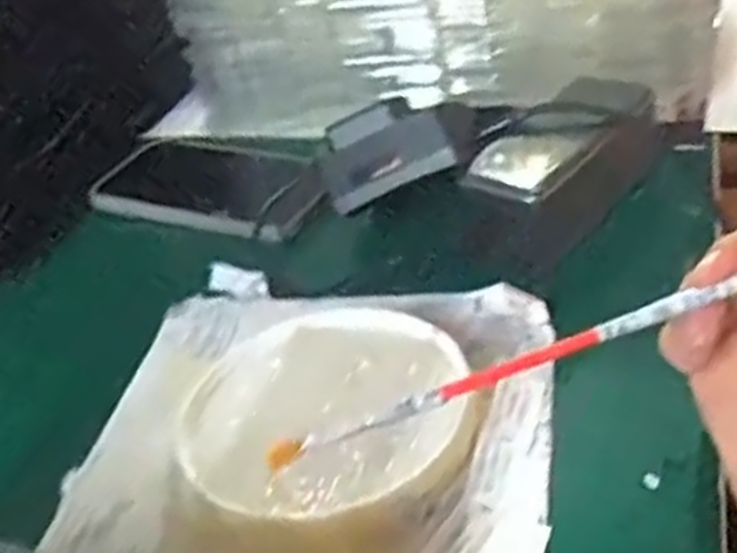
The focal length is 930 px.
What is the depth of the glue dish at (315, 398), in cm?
38.7
